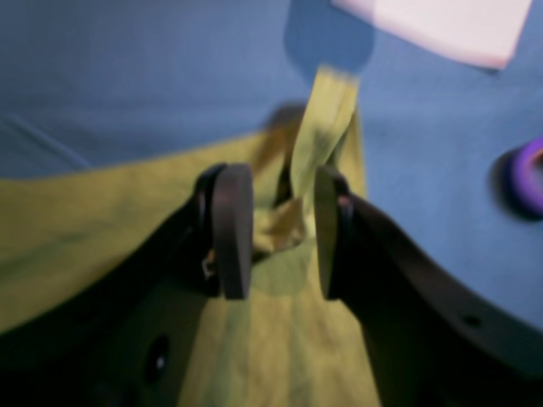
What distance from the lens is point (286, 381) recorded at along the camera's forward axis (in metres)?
0.184

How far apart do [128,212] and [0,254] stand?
8.0cm

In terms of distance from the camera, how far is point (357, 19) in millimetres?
223

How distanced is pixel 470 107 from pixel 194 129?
19.4 cm

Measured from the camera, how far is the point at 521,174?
19.1 centimetres

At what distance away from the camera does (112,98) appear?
21.5 cm

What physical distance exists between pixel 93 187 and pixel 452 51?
267 millimetres

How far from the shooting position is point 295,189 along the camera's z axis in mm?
188

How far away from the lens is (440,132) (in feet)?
0.695

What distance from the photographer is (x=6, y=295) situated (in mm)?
190

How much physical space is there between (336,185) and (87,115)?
0.197m

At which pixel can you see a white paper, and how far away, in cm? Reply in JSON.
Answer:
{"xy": [438, 23], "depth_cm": 22.2}

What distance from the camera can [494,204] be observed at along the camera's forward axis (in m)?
0.204

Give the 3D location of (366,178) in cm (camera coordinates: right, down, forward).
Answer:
(6.4, -1.7, 20.7)

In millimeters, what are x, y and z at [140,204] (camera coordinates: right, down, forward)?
(-85, 1, 204)
